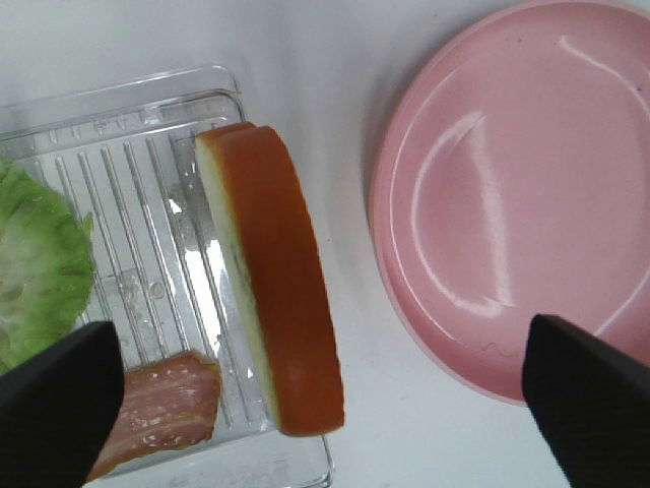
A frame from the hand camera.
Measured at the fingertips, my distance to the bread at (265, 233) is 1.3 in.
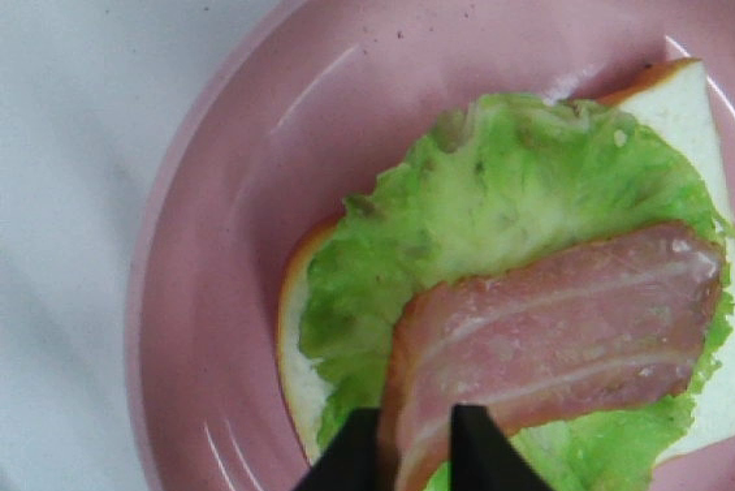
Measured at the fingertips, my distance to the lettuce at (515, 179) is 2.7 in.
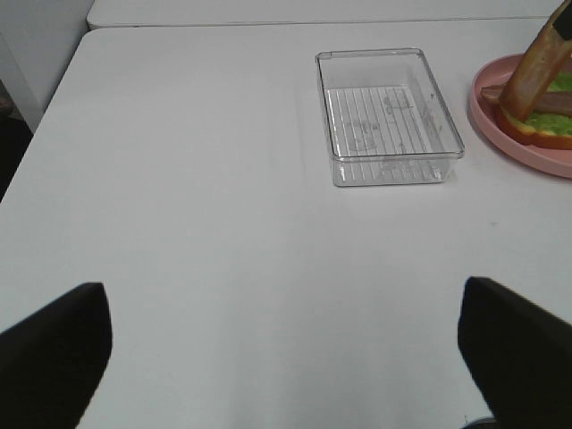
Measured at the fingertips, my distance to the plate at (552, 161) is 17.4 in.
